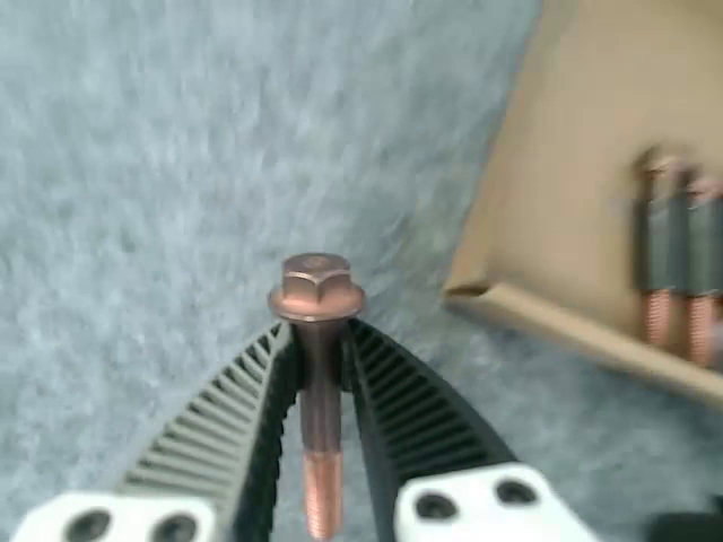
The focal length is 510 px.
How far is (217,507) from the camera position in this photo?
0.074m

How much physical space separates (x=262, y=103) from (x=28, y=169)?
0.076 m

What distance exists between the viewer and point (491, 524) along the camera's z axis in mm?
70

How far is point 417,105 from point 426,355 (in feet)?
0.282

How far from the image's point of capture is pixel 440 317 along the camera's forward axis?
0.168m

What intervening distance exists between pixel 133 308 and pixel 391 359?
9.1 cm

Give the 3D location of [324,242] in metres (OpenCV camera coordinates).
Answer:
(-0.011, -0.011, 0.167)

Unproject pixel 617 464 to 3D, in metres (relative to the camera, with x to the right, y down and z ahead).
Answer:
(0.084, 0.062, 0.167)

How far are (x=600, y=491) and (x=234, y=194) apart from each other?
15.3cm

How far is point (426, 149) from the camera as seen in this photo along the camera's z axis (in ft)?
0.573

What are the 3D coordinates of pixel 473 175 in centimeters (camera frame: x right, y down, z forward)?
(3.9, -3.4, 17.6)

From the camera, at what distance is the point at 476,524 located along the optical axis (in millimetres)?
70

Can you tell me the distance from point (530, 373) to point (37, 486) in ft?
0.503

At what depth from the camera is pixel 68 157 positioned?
0.162m

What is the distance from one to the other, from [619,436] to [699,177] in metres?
0.099

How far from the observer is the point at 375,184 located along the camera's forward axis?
0.560ft

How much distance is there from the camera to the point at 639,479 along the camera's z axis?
0.167 m

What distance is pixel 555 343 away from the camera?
0.557ft
